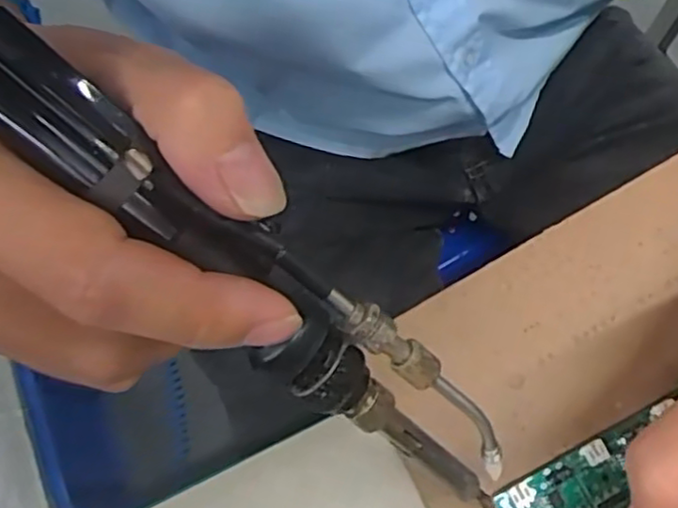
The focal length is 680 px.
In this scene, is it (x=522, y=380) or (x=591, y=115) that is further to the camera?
(x=591, y=115)

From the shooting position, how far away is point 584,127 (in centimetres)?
46.8

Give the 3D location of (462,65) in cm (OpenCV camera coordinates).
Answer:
(7.0, -10.7, 36.7)

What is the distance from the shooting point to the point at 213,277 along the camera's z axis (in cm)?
15.6

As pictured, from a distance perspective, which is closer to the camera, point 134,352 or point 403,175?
point 134,352

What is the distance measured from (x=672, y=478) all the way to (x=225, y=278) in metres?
0.114

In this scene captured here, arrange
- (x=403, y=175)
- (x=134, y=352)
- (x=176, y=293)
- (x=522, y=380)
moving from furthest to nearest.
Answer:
(x=403, y=175) → (x=522, y=380) → (x=134, y=352) → (x=176, y=293)

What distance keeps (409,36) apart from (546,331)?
18.0 centimetres

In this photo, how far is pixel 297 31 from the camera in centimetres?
31.4

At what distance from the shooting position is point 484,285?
253mm

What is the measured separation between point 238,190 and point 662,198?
0.601ft

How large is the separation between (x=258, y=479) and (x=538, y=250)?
12.8cm

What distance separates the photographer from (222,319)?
0.511 ft

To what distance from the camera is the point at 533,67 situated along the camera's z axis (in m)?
0.406

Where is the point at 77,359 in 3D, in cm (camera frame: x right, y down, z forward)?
(-6.0, 2.3, 16.6)

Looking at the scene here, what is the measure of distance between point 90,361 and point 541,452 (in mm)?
150

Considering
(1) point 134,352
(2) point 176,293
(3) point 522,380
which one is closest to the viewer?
(2) point 176,293

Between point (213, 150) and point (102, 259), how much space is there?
0.033 meters

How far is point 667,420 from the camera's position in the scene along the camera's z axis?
0.170 metres

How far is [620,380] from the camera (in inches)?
9.54

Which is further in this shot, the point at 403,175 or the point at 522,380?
the point at 403,175

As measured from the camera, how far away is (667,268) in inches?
9.92

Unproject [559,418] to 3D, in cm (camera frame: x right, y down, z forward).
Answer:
(7.6, 5.5, 24.0)
